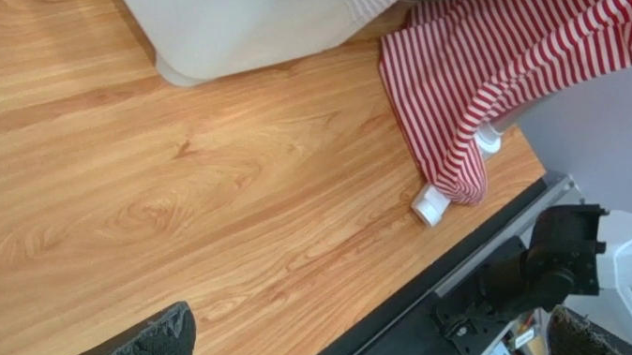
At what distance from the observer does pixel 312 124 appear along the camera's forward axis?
2.042 ft

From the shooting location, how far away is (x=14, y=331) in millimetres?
391

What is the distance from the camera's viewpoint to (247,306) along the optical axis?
0.489 m

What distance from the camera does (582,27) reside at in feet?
1.690

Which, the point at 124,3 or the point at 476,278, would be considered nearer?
the point at 124,3

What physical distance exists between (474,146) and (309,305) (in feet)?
0.878

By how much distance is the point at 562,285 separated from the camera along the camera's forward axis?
21.24 inches

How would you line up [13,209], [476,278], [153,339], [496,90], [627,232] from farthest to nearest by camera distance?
[476,278]
[496,90]
[627,232]
[13,209]
[153,339]

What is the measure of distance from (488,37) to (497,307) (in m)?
0.281

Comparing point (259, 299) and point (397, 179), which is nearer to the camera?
point (259, 299)

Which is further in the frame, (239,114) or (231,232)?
(239,114)

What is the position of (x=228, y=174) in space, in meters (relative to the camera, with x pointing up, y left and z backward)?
(0.001, 0.074, -0.537)

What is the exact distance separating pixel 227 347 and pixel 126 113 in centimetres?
20.3

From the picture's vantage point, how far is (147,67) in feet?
1.772

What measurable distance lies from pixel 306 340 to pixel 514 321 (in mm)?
270

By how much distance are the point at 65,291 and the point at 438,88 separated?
1.382ft

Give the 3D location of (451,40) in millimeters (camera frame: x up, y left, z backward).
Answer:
(145, -146, -654)

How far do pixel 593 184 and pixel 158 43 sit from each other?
633 millimetres

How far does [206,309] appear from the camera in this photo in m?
0.469

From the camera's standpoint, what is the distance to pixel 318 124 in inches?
24.72

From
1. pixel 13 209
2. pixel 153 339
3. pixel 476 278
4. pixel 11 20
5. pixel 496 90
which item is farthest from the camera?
pixel 476 278

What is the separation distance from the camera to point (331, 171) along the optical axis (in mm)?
609

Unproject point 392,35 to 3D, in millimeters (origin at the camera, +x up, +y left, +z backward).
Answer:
(160, -89, -705)
